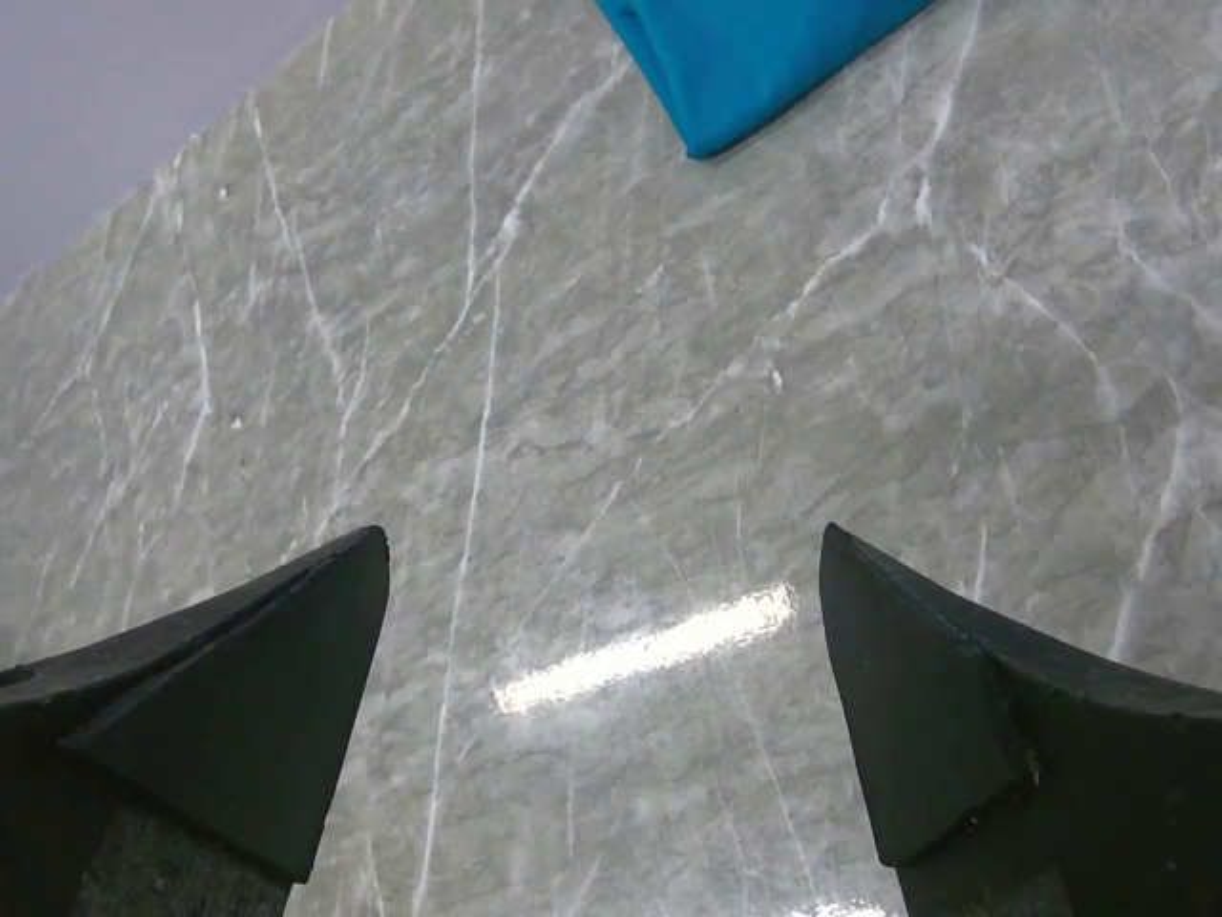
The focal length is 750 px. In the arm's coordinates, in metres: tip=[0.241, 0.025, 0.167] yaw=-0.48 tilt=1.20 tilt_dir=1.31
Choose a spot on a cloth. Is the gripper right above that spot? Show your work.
Cloth: at (728, 65)
Where the gripper would land: (825, 602)
Offset right in the image ≈ -0.025 m
Offset up in the image ≈ 0.242 m
Image right, in the arm's axes = (cos(yaw), sin(yaw)) = (cos(-0.48), sin(-0.48)) = (0.887, -0.462)
Image up, in the arm's axes = (-sin(yaw), cos(yaw)) = (0.462, 0.887)
Move = offset right × image right + offset up × image up = -0.025 × (0.887, -0.462) + 0.242 × (0.462, 0.887) = (0.090, 0.226) m
New position = tip + move = (0.241, 0.025) + (0.090, 0.226) = (0.331, 0.251) m
Length of the move = √(0.090² + 0.226²) = 0.243 m
Lined up (within 0.02 m)? 0.243 ≥ 0.02, so no
